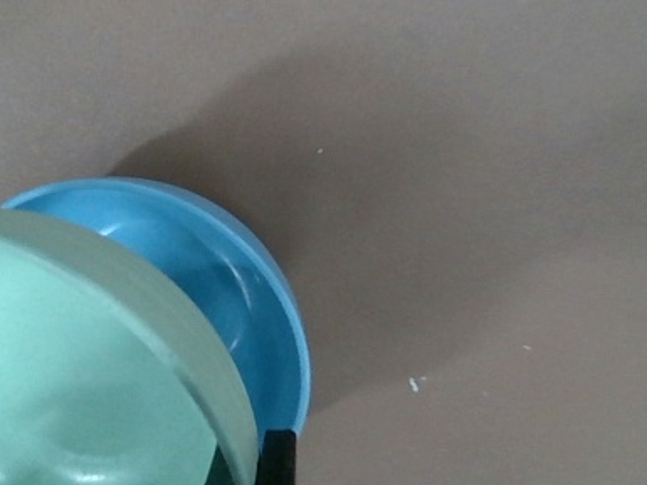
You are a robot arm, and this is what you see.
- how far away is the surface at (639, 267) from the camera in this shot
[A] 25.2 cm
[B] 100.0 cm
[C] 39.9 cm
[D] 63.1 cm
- A
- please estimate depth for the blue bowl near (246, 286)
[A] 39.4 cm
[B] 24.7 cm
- B
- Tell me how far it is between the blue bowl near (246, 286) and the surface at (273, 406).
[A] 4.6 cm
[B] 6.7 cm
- A
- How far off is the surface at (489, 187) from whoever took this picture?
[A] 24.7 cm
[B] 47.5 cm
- A
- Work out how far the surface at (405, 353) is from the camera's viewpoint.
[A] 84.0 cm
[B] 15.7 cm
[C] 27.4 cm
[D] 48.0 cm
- C
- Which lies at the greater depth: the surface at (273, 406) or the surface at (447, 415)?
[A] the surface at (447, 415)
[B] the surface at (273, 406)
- A
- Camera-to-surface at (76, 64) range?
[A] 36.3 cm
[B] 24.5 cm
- B
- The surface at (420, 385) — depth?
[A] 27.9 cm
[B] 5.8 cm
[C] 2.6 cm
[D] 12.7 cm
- A
